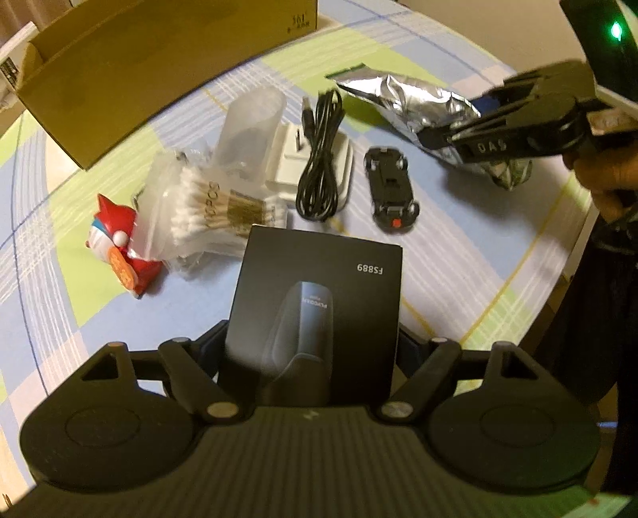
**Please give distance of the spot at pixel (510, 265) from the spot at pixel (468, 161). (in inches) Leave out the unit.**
4.0

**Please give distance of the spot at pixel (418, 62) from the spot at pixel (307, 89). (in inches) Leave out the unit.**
5.9

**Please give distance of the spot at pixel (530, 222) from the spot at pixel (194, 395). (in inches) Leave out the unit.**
10.8

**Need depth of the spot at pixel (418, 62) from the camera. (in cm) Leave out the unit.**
28.9

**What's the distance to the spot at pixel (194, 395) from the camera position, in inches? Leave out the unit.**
2.6

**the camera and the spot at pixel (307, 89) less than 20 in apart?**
Yes.

